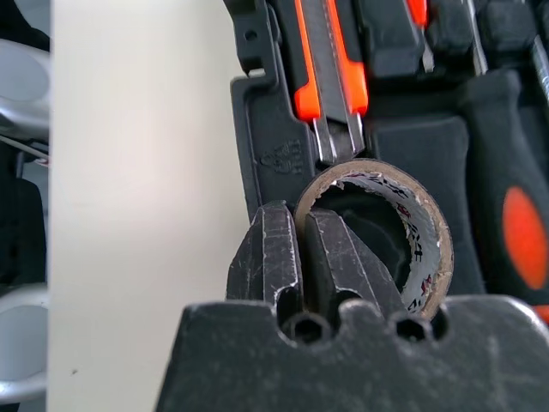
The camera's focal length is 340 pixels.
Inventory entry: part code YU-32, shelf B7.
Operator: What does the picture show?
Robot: A robot gripper is at a roll of tape over a black tray of orange and black tools, next to a pale surface.
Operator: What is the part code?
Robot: The part code is YU-32.
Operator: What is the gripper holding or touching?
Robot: A roll of brown tape
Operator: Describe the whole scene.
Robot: A dark gripper is at the edge of a roll of brown tape, above a black molded tool tray. The tray holds an orange and grey utility knife and other tools with black and orange handles. To the left is a plain pale surface, with some grey and black objects beyond its edge.
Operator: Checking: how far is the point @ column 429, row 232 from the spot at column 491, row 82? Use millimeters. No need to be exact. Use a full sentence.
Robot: The real-world distance between the point @ column 429, row 232 and the spot at column 491, row 82 is approximately 67 mm.
